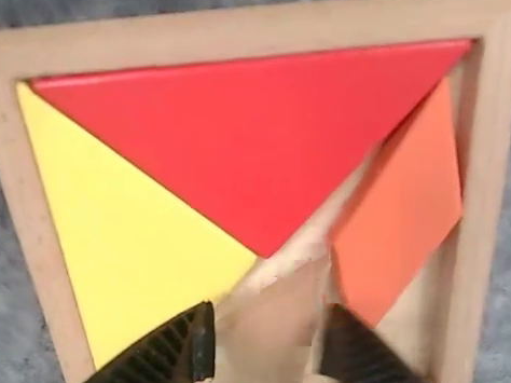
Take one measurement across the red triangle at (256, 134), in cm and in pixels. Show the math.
Real span ≈ 4.8 cm
Endpoints: (250, 59), (268, 255)
Apparent span = √((268 - 250)² + (255 - 59)²) = 197 px
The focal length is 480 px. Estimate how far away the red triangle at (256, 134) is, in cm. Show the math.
Depth = focal length × real span / apparent span = 480 × 4.8 / 197 = 11.7 cm
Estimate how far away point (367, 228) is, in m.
0.13
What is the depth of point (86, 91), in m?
0.11
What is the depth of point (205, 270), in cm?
12.9
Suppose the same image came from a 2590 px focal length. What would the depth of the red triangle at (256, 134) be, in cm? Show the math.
Depth = focal length × real span / apparent span = 2590 × 4.8 / 197 = 63.1 cm
